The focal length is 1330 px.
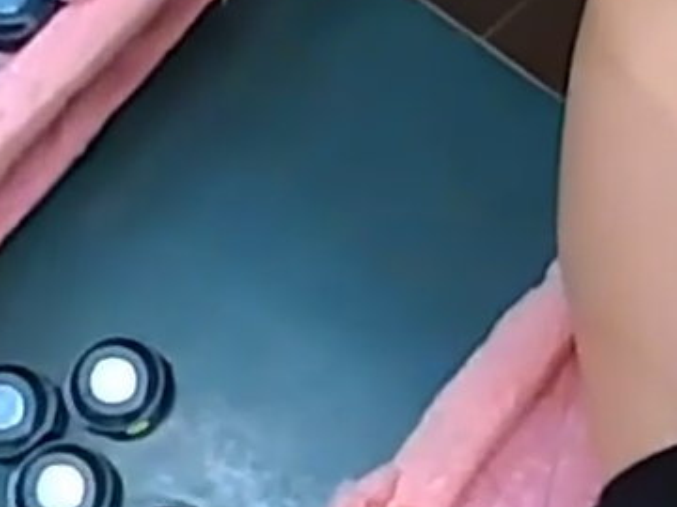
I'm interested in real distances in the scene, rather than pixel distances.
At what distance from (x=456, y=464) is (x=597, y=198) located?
0.085 meters

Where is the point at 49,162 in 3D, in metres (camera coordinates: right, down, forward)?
(-0.093, -0.030, 0.434)

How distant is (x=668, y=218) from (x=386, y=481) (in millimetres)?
106

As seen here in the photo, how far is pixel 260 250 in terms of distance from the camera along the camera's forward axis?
0.458 m

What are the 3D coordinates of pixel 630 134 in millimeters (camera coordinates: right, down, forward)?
(79, -32, 359)

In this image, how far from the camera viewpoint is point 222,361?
45.1 cm

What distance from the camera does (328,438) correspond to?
0.442 metres

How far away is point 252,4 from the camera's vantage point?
0.458m

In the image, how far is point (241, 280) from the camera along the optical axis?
0.457 m

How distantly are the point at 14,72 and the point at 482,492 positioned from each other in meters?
0.187

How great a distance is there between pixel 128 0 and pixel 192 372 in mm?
125

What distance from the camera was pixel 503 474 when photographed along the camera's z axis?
1.269ft

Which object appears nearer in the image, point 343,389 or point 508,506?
point 508,506

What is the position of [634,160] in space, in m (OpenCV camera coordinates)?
(0.080, -0.025, 0.356)

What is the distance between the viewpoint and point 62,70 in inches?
15.91

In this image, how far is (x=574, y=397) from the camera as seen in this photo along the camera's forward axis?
0.390m

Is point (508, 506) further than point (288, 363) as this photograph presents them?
No

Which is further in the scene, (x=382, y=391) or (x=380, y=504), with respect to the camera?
(x=382, y=391)

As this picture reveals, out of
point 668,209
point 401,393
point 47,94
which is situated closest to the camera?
point 668,209

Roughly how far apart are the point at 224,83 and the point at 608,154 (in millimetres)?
155

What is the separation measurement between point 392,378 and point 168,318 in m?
0.079

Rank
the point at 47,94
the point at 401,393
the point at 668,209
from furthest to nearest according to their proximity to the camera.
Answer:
the point at 401,393 → the point at 47,94 → the point at 668,209

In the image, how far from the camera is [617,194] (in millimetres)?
355
